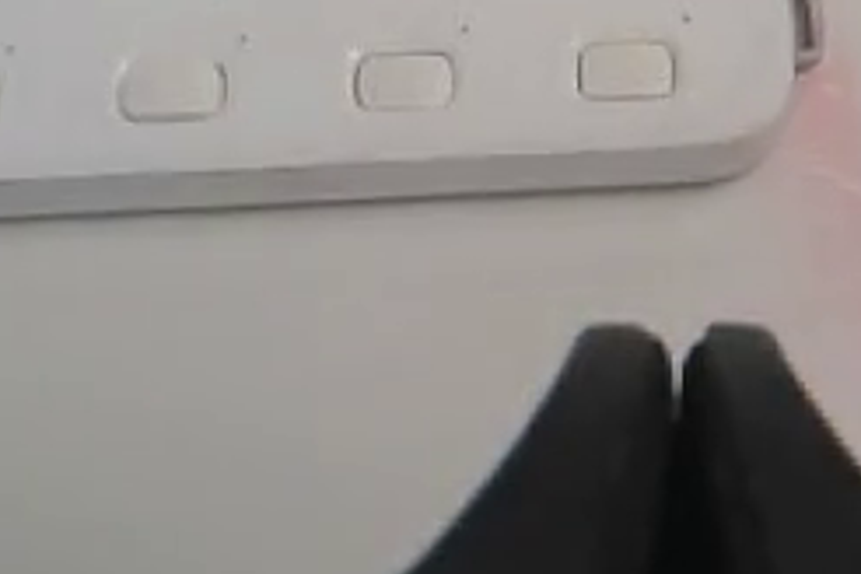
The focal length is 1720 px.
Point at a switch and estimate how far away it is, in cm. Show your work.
Position in the image: (169, 89)
Edge pixels: (117, 87), (225, 87)
Span in the image = 225 - 117 = 108 px
Actual span ≈ 2.0 cm
Distance from the camera = focal length · actual span / span in the image = 1720 · 2.0 / 108 = 31.9 cm
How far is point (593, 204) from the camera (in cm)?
33.1
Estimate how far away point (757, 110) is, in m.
0.32
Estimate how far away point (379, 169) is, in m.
0.32
